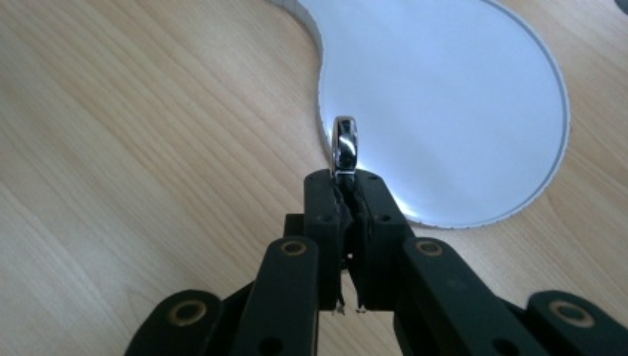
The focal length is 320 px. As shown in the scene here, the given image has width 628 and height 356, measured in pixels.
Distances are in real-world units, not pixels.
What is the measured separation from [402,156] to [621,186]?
0.160 metres

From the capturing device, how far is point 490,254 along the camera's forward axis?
0.209 metres

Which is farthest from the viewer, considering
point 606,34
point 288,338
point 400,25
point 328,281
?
point 606,34

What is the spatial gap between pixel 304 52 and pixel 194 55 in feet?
0.247

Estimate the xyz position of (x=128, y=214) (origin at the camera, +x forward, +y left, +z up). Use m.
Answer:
(0.200, 0.115, -0.023)

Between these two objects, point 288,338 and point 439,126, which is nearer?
point 288,338

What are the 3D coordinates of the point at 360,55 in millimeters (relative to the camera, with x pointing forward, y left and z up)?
(214, -31, 81)

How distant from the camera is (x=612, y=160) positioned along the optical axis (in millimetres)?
225

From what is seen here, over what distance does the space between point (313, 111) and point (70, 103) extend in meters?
0.160

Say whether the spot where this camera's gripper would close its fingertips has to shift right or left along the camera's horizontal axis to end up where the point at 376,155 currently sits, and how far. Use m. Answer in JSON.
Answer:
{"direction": "right", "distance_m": 0.031}

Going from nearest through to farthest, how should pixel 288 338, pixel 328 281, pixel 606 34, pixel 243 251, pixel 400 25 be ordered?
pixel 288 338 → pixel 328 281 → pixel 243 251 → pixel 400 25 → pixel 606 34

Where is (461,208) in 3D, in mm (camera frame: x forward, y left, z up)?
(199, -92, -19)

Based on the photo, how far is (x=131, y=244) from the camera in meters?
0.197

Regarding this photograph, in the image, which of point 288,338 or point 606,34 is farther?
point 606,34

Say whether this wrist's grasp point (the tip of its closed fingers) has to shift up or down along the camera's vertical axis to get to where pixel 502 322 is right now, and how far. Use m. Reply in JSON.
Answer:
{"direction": "down", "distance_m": 0.016}

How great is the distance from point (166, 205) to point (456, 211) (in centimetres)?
18.1

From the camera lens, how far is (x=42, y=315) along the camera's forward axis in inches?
7.37

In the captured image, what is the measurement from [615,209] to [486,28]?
153mm

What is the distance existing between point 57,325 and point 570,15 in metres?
0.408

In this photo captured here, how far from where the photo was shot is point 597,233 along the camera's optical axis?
21.6cm

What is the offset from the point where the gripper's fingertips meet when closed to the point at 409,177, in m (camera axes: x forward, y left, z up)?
(0.089, -0.051, 0.007)

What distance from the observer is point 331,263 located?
7.9 centimetres

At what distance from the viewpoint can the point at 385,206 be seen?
8.6 centimetres

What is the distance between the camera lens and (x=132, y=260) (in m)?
0.195

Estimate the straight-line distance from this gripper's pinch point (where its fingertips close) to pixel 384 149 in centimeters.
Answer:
10.1

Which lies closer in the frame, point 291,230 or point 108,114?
point 291,230

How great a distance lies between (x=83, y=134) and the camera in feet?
0.678
